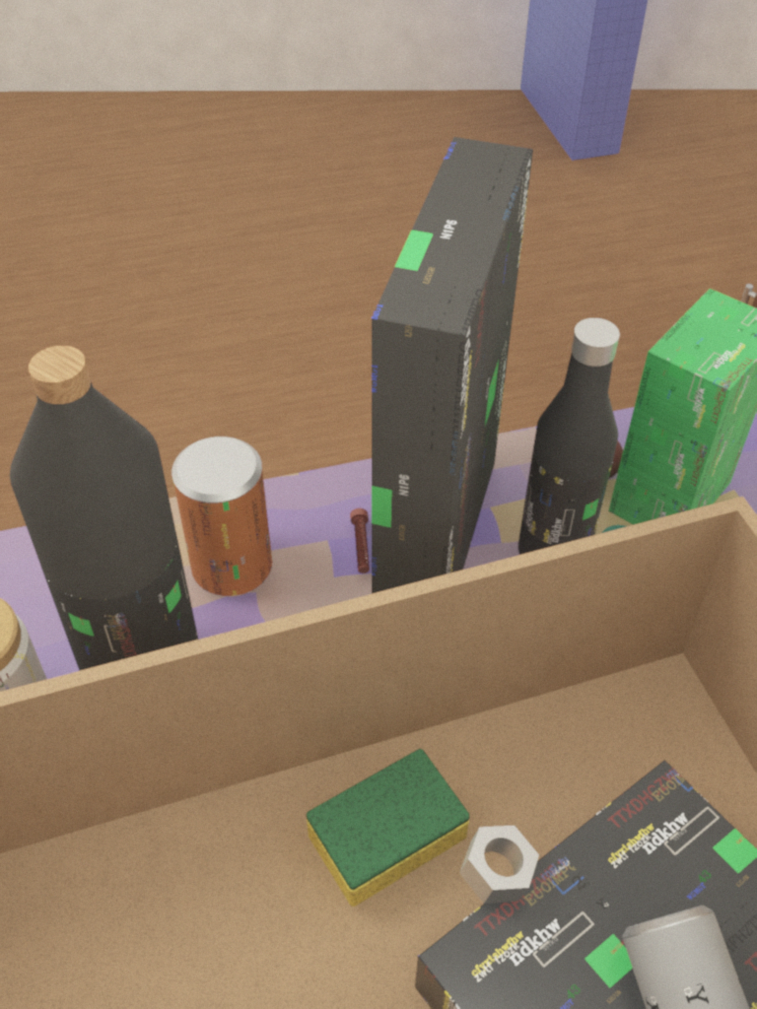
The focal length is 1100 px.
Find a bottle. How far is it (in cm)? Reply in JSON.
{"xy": [573, 445], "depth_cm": 78.3}
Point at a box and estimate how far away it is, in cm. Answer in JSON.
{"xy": [445, 363], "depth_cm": 63.1}
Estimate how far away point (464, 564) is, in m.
0.897
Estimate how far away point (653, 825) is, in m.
0.687
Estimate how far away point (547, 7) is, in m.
2.600
